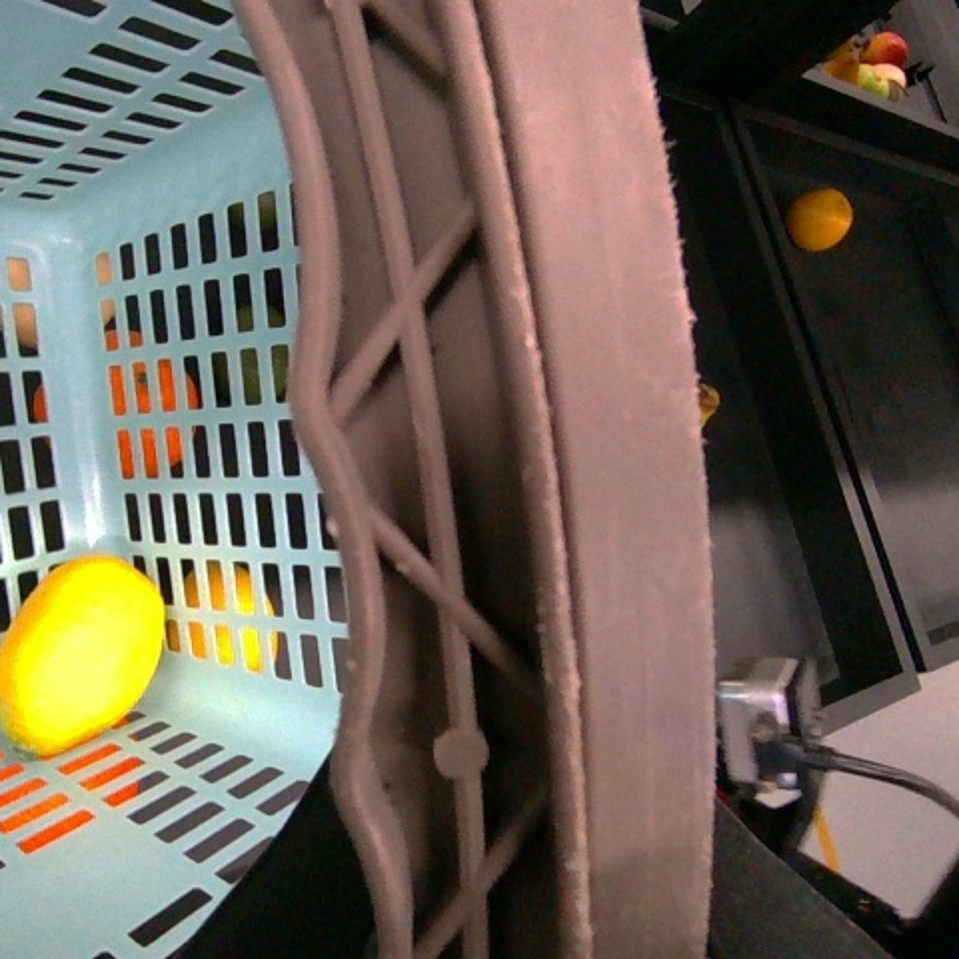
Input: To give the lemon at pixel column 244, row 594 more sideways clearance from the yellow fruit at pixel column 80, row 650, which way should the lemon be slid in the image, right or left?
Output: right
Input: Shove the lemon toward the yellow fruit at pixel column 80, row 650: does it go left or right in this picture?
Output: left
